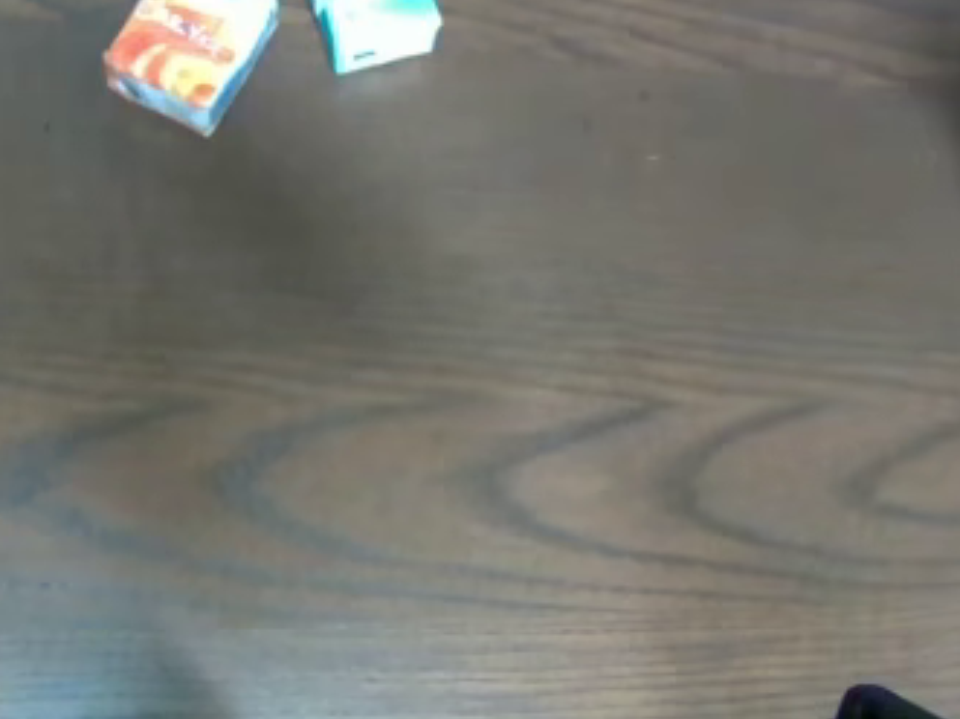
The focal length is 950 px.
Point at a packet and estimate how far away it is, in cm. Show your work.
Pixel: (187, 47)
Edge pixels: (136, 6), (249, 73)
Span in pixels = √((249 - 136)² + (73 - 6)²) = 131 px
Real span ≈ 5.6 cm
Depth = focal length × real span / span in pixels = 950 × 5.6 / 131 = 40.6 cm
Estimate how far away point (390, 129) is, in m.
0.46
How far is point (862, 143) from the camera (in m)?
0.51
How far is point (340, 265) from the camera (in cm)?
43.7
